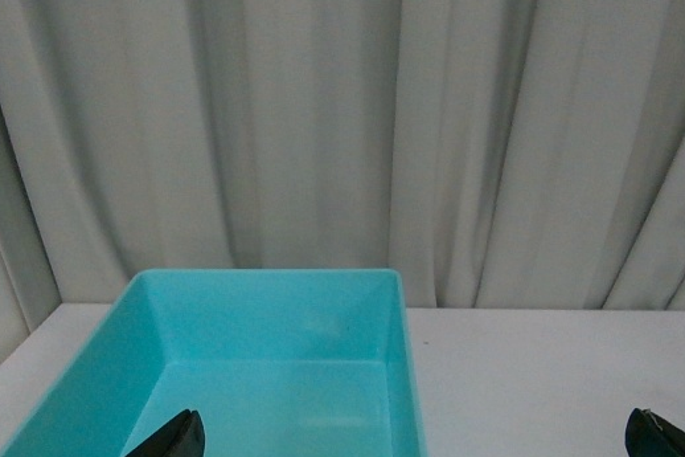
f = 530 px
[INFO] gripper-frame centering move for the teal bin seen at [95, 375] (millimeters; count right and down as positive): (-206, 175)
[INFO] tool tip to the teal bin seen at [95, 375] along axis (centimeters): 23.8
